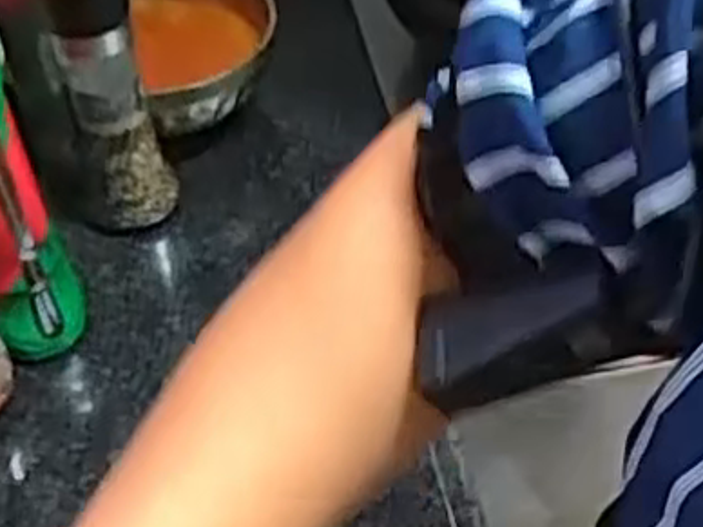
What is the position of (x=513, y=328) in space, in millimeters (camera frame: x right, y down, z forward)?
(47, 19, 338)

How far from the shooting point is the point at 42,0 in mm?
721

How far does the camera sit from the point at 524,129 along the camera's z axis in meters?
0.328

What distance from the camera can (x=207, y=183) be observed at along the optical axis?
0.833 metres

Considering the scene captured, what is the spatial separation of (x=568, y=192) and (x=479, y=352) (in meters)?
0.054

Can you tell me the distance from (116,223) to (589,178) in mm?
539

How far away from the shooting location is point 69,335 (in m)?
0.736

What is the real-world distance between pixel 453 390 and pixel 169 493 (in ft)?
0.293

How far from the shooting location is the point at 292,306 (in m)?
0.372

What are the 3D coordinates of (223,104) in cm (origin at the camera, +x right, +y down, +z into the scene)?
(-8.6, -10.8, 84.1)

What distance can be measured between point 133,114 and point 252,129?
117mm

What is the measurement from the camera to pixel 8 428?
70.2 cm

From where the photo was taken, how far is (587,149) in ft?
1.063

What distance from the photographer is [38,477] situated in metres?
0.670

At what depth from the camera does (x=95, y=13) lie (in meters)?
0.728

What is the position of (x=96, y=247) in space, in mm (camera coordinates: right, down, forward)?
(-165, -9, 799)
